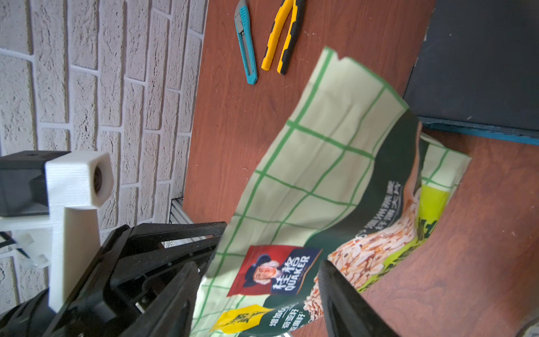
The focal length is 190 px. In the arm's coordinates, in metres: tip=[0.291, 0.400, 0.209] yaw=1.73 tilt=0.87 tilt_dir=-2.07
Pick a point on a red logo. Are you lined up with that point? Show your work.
Red logo: pixel (277, 272)
Spot straight below the gripper: (276, 265)
Gap right in the picture ≈ -0.004 m
Gap up in the picture ≈ -0.007 m
Picture right, in the arm's axes = (cos(yaw), sin(yaw)) = (cos(1.73), sin(1.73)) = (-0.159, 0.987)
Picture up, in the arm's axes = (-sin(yaw), cos(yaw)) = (-0.987, -0.159)
Move = gap right * picture right + gap up * picture up = -0.004 * (-0.159, 0.987) + (-0.007) * (-0.987, -0.159) = (0.008, -0.003) m
Target = tip + move = (0.291, 0.400) + (0.008, -0.003) = (0.299, 0.397) m
Distance to move = sqrt(0.008^2 + (-0.003)^2) = 0.009 m
Lined up (within 0.02 m)? 0.009 < 0.02, so yes
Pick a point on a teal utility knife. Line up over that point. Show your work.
Teal utility knife: pixel (246, 50)
Spot straight below the gripper: (276, 265)
Gap right in the picture ≈ -0.207 m
Gap up in the picture ≈ 0.268 m
Picture right, in the arm's axes = (cos(yaw), sin(yaw)) = (cos(1.73), sin(1.73)) = (-0.159, 0.987)
Picture up, in the arm's axes = (-sin(yaw), cos(yaw)) = (-0.987, -0.159)
Move = gap right * picture right + gap up * picture up = -0.207 * (-0.159, 0.987) + 0.268 * (-0.987, -0.159) = (-0.232, -0.247) m
Target = tip + move = (0.291, 0.400) + (-0.232, -0.247) = (0.059, 0.153) m
Distance to move = sqrt((-0.232)^2 + (-0.247)^2) = 0.339 m
Lined up before the move (within 0.02 m)? 0.339 >= 0.02, so no
